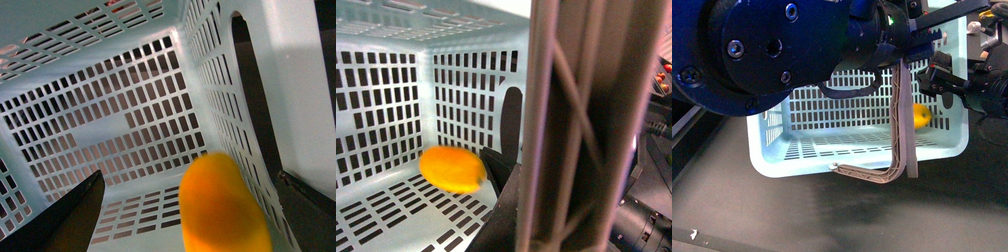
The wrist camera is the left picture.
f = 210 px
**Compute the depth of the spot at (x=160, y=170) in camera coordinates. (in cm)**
About 30.2 centimeters.

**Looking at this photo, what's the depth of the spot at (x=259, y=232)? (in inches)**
About 6.0 inches.

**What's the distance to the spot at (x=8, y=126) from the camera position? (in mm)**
About 310 millimeters.

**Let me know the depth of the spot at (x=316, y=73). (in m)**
About 0.079 meters.

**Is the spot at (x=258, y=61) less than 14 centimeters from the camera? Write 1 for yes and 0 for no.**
1

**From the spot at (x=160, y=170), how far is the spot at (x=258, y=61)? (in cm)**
About 23.1 centimeters.

